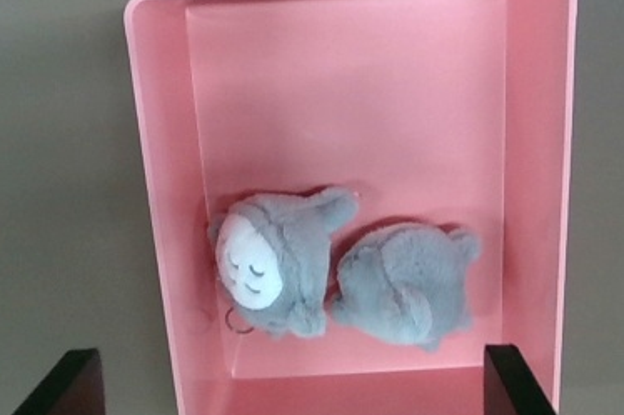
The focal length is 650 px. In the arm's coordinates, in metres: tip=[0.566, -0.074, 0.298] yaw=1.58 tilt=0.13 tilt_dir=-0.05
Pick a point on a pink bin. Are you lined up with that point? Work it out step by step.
Pink bin: at (419, 94)
Spot straight below the gripper: (318, 104)
Error right in the image ≈ 0.071 m
Error up in the image ≈ 0.006 m
Image right, in the arm's axes = (cos(yaw), sin(yaw)) = (cos(1.58), sin(1.58)) = (-0.009, 1.000)
Image up, in the arm's axes = (-sin(yaw), cos(yaw)) = (-1.000, -0.009)
Move = error right * image right + error up * image up = 0.071 * (-0.009, 1.000) + 0.006 * (-1.000, -0.009) = (-0.007, 0.071) m
New position = tip + move = (0.566, -0.074) + (-0.007, 0.071) = (0.559, -0.003) m
Distance to move = sqrt((-0.007)^2 + 0.071^2) = 0.071 m
Lined up (within 0.02 m)? 0.071 >= 0.02, so no
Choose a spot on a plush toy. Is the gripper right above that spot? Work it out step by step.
Plush toy: at (404, 270)
Spot straight below the gripper: (318, 104)
Error right in the image ≈ 0.055 m
Error up in the image ≈ -0.096 m
Image right, in the arm's axes = (cos(yaw), sin(yaw)) = (cos(1.58), sin(1.58)) = (-0.009, 1.000)
Image up, in the arm's axes = (-sin(yaw), cos(yaw)) = (-1.000, -0.009)
Move = error right * image right + error up * image up = 0.055 * (-0.009, 1.000) + (-0.096) * (-1.000, -0.009) = (0.096, 0.056) m
New position = tip + move = (0.566, -0.074) + (0.096, 0.056) = (0.662, -0.018) m
Distance to move = sqrt(0.096^2 + 0.056^2) = 0.111 m
Lined up (within 0.02 m)? 0.111 >= 0.02, so no
